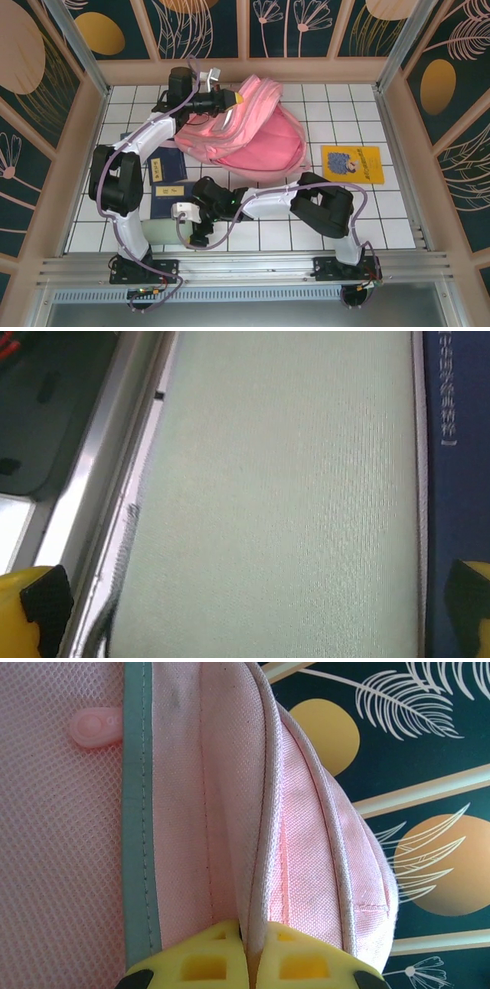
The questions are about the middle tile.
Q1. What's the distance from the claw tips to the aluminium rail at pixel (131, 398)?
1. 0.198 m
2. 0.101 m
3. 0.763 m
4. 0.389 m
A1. 2

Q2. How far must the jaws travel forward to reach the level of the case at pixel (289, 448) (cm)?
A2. 2.2 cm

